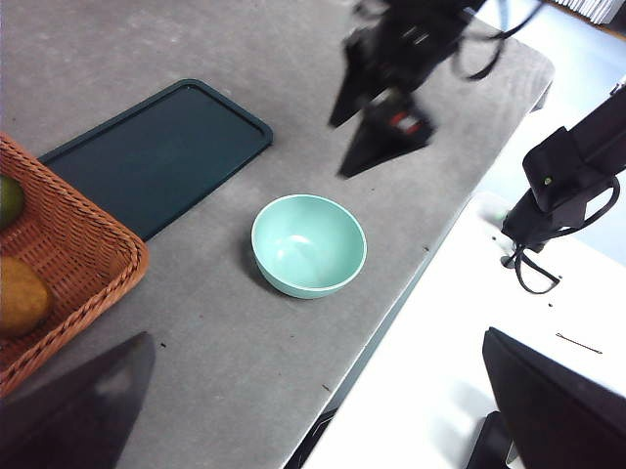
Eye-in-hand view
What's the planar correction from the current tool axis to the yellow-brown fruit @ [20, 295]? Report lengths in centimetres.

25cm to the left, 10cm down.

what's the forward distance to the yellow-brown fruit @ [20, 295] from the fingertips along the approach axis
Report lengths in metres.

0.22m.

